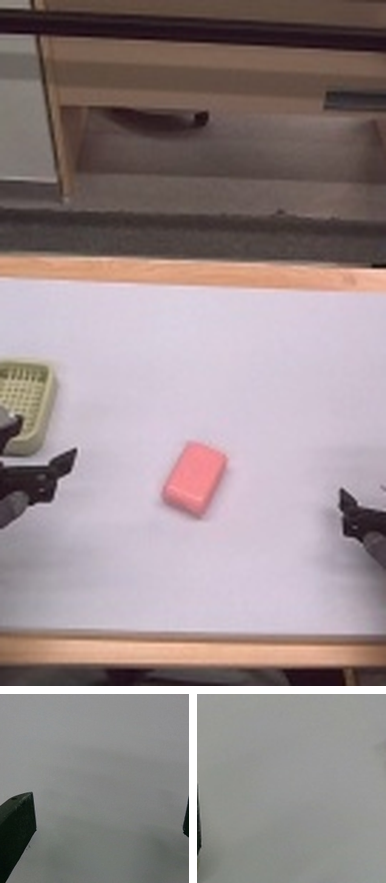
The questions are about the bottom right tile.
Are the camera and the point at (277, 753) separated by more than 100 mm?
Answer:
yes
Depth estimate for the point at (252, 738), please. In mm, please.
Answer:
267 mm
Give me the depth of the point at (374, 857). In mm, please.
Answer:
210 mm
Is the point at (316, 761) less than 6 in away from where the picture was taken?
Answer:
no
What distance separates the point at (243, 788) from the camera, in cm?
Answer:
23.4 cm
